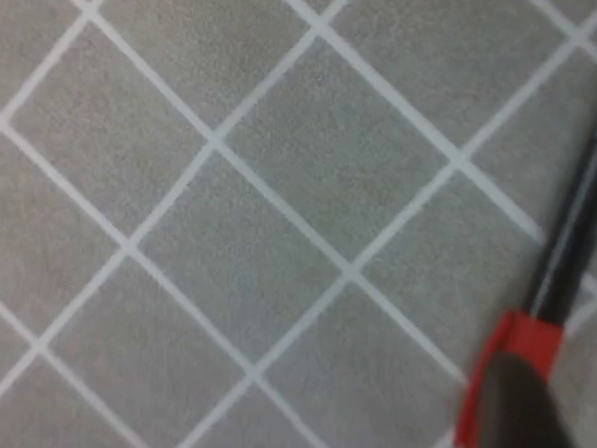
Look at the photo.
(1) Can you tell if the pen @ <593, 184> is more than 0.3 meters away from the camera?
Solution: Nope.
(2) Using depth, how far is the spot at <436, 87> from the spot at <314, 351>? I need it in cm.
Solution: About 7.3 centimeters.
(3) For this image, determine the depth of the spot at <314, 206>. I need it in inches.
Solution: About 7.6 inches.
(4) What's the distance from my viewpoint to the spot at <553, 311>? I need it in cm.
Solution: About 17.8 centimeters.
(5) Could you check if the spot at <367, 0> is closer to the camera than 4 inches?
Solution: Nope.
